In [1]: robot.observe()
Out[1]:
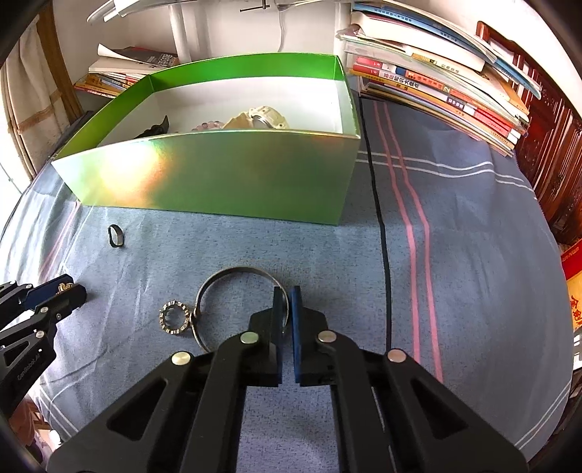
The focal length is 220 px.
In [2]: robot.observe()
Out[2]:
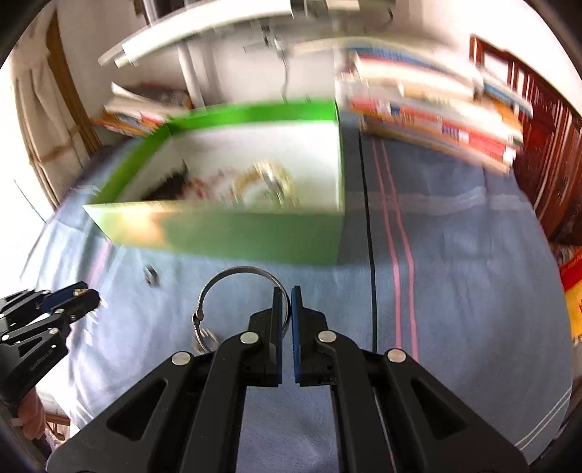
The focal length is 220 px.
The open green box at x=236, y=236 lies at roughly 0.17m from the camera.
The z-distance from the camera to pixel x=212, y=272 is 0.20m.
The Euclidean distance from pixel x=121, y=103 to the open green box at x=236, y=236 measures 0.49m.
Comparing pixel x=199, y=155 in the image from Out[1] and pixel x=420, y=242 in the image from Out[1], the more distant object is pixel x=420, y=242 in the image from Out[1].
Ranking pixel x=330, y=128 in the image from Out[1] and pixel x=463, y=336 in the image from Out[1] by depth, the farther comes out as pixel x=330, y=128 in the image from Out[1].
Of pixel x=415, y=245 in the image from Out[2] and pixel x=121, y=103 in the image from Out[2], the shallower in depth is pixel x=415, y=245 in the image from Out[2].
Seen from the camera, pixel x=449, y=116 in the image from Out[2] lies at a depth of 0.22m.
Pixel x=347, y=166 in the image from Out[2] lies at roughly 0.28m from the camera.
